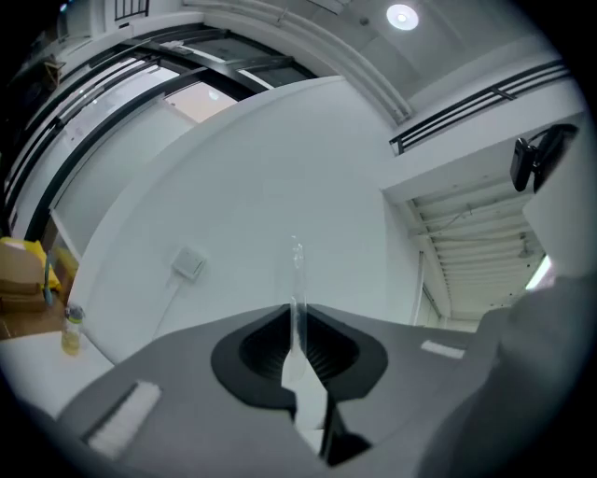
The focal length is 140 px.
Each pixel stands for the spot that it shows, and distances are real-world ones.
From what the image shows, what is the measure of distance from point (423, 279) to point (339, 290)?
201.5cm

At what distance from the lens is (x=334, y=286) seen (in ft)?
2.164

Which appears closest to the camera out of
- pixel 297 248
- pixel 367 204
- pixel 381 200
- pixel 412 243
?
pixel 297 248

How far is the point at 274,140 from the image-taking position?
63.6 centimetres

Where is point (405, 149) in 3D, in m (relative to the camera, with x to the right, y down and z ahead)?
(1.415, -1.171, 1.410)

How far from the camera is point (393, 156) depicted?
5.084ft

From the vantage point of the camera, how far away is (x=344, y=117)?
1090 millimetres

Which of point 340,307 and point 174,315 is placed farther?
point 340,307

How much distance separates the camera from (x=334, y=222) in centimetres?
73.1

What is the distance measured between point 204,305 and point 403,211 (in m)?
1.613

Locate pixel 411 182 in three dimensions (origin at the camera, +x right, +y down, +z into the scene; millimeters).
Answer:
(892, -439, 886)

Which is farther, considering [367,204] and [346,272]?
[367,204]

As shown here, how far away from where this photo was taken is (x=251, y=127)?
0.581m

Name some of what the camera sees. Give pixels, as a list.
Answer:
- clear lid [297,280]

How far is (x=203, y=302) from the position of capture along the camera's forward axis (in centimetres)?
39.2

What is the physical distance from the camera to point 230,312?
1.402 feet

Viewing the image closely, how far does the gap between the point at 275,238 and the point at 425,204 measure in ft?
5.245

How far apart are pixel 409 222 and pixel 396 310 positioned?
86.4 cm
